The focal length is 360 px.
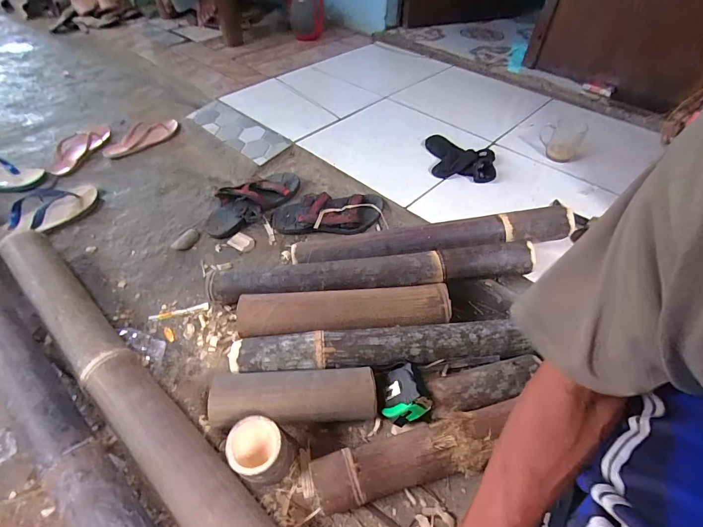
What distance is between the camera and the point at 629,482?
22.3 centimetres

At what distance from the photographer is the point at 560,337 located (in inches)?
12.29

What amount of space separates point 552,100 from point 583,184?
0.43 meters

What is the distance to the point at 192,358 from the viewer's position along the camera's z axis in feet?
2.11

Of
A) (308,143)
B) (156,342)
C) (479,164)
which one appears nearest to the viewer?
(156,342)

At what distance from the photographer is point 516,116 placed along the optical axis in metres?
1.12

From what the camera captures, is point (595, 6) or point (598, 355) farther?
point (595, 6)

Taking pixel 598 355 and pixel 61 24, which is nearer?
pixel 598 355

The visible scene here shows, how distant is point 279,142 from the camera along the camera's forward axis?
3.326 feet

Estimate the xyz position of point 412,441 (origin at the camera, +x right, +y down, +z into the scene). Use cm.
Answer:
(8.2, 24.2, 48.5)

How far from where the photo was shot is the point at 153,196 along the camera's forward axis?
0.93 metres

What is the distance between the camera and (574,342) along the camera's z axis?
30.5 centimetres

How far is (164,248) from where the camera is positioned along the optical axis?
2.697 feet

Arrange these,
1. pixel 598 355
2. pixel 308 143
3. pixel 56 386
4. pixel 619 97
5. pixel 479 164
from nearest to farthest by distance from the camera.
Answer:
pixel 598 355
pixel 56 386
pixel 479 164
pixel 308 143
pixel 619 97

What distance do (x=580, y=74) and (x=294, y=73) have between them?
3.159ft

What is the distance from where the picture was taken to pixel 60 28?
1.71 metres

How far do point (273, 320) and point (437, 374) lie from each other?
292mm

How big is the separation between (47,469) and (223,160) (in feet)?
2.47

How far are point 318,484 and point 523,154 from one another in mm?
904

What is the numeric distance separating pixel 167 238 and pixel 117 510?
0.57 metres

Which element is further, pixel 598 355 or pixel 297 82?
pixel 297 82

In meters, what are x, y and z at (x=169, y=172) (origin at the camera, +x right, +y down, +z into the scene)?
(-0.492, -0.244, 0.966)

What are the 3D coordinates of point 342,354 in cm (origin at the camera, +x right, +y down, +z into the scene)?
(-1.4, 14.7, 57.8)
